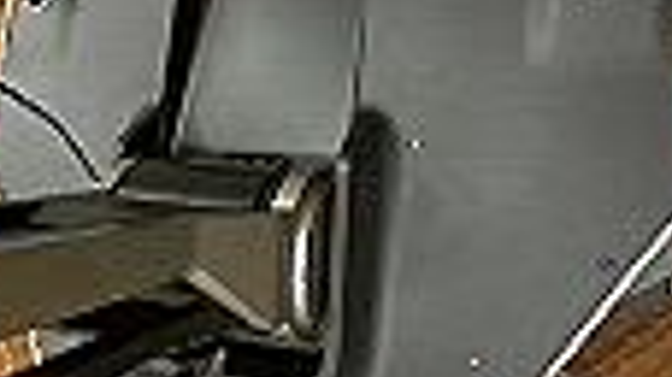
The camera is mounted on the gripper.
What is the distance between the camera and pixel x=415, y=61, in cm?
Approximately 42.2 centimeters.
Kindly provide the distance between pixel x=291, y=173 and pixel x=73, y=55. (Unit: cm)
That's roughly 31.5 centimeters.
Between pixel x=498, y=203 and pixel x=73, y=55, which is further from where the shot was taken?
Pixel x=73, y=55, I'd say.
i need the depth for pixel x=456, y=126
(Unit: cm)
Its depth is about 41.0 centimeters.
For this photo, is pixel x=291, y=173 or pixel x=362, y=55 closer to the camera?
The closer one is pixel x=291, y=173.
